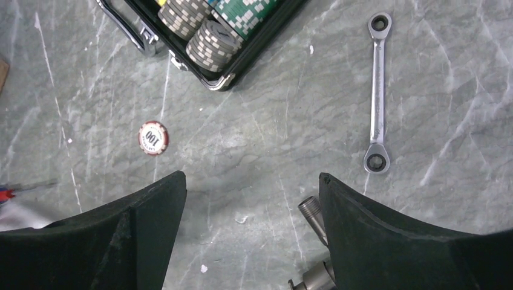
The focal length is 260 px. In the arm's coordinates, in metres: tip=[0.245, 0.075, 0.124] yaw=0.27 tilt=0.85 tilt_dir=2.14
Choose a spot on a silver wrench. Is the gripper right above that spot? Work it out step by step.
Silver wrench: pixel (376, 160)
Going straight down, the gripper lands at: (294, 155)
Offset right in the image ≈ 0.075 m
Offset up in the image ≈ -0.002 m
Image right, in the arm's axes = (cos(yaw), sin(yaw)) = (cos(0.27), sin(0.27)) = (0.964, 0.267)
Image up, in the arm's axes = (-sin(yaw), cos(yaw)) = (-0.267, 0.964)
Move = offset right * image right + offset up * image up = 0.075 * (0.964, 0.267) + (-0.002) * (-0.267, 0.964) = (0.073, 0.018) m
New position = tip + move = (0.245, 0.075) + (0.073, 0.018) = (0.318, 0.093) m
Distance to move = sqrt(0.073^2 + 0.018^2) = 0.075 m
Lined up (within 0.02 m)? 0.075 >= 0.02, so no
